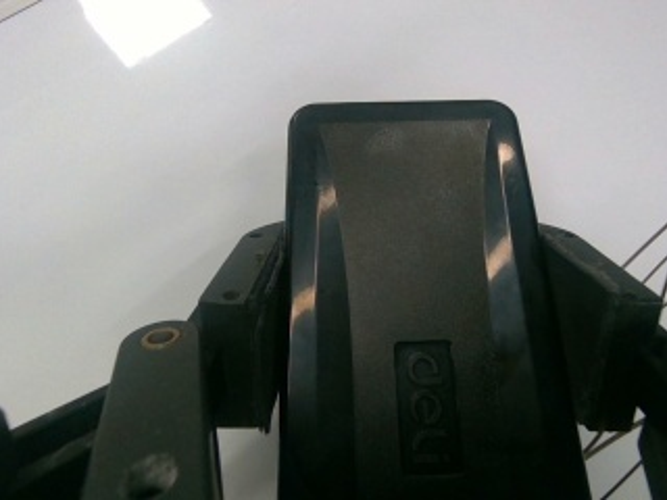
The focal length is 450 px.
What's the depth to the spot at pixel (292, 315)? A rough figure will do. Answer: The camera is 8 centimetres from the spot at pixel (292, 315).
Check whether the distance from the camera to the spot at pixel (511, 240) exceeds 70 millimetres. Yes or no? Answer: Yes.
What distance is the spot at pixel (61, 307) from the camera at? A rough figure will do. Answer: Roughly 12 centimetres from the viewpoint.
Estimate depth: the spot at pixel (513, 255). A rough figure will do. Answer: Approximately 8 centimetres.
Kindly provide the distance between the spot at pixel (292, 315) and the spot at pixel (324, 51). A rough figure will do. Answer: About 11 centimetres apart.
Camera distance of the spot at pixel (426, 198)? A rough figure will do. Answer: Around 9 centimetres.
